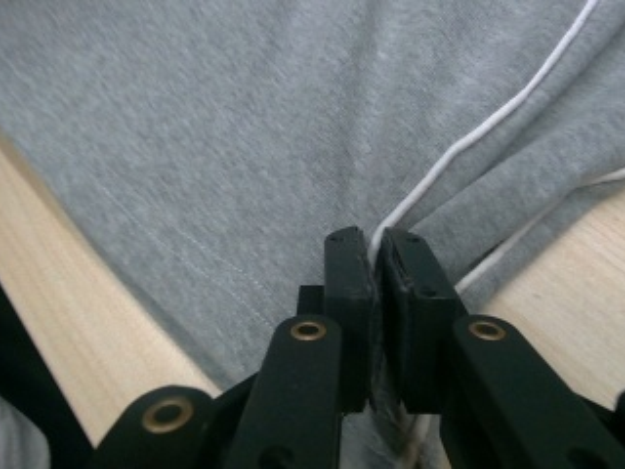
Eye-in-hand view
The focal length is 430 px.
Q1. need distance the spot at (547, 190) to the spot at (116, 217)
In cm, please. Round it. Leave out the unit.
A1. 12

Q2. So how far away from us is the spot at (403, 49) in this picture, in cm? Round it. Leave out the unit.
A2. 13

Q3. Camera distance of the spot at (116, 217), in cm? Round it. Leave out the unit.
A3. 13

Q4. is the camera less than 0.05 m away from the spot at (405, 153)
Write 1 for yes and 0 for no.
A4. 0

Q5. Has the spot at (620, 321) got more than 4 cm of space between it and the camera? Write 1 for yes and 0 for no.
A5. 1

